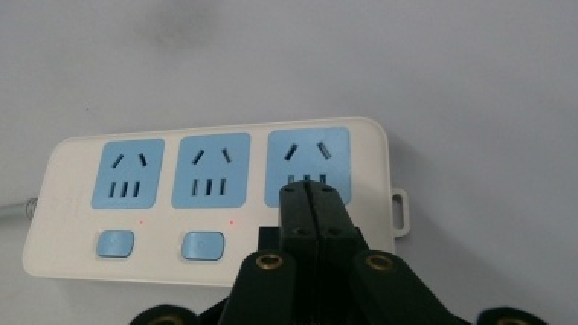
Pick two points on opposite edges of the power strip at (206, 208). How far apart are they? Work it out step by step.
True size ≈ 7.0 cm
Opposite edges: (200, 128), (212, 285)
Apparent size = √((212 − 200)² + (285 − 128)²) = 157 px
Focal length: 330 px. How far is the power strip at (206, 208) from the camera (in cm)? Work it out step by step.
Distance = focal length × true size ÷ apparent size = 330 × 7.0 ÷ 157 = 14.7 cm
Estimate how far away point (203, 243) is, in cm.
13.5
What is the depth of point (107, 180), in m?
0.16
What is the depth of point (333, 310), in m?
0.08
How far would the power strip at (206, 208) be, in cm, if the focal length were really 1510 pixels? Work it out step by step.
Distance = focal length × true size ÷ apparent size = 1510 × 7.0 ÷ 157 = 67.3 cm
